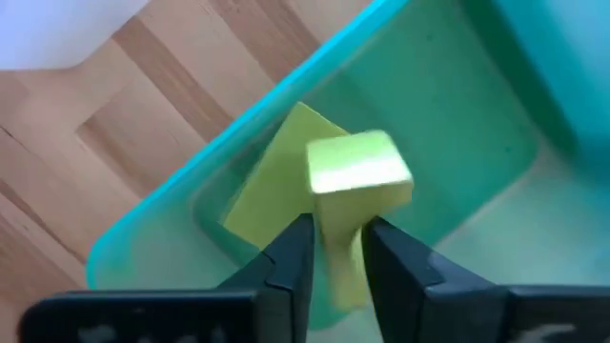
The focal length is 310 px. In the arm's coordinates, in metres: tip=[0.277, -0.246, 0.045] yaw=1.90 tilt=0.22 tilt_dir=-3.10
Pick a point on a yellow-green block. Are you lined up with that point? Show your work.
Yellow-green block: pixel (357, 181)
Going straight down, the gripper lands at: (339, 225)
Error right in the picture ≈ 0.003 m
Error up in the picture ≈ 0.018 m
Picture right, in the arm's axes = (cos(yaw), sin(yaw)) = (cos(1.90), sin(1.90)) = (-0.323, 0.946)
Picture up, in the arm's axes = (-sin(yaw), cos(yaw)) = (-0.946, -0.323)
Move = error right × picture right + error up × picture up = 0.003 × (-0.323, 0.946) + 0.018 × (-0.946, -0.323) = (-0.018, -0.003) m
Goal = tip + move = (0.277, -0.246) + (-0.018, -0.003) = (0.259, -0.249) m
Length of the move = √((-0.018)² + (-0.003)²) = 0.018 m
Lined up (within 0.02 m)? 0.018 < 0.02, so yes
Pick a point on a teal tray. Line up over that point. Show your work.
Teal tray: pixel (152, 229)
Going straight down, the gripper lands at: (339, 225)
Error right in the picture ≈ -0.087 m
Error up in the picture ≈ -0.018 m
Picture right, in the arm's axes = (cos(yaw), sin(yaw)) = (cos(1.90), sin(1.90)) = (-0.323, 0.946)
Picture up, in the arm's axes = (-sin(yaw), cos(yaw)) = (-0.946, -0.323)
Move = error right × picture right + error up × picture up = -0.087 × (-0.323, 0.946) + (-0.018) × (-0.946, -0.323) = (0.045, -0.076) m
Goal = tip + move = (0.277, -0.246) + (0.045, -0.076) = (0.322, -0.322) m
Length of the move = √(0.045² + (-0.076)²) = 0.088 m
Lined up before the move (within 0.02 m)? 0.088 ≥ 0.02, so no
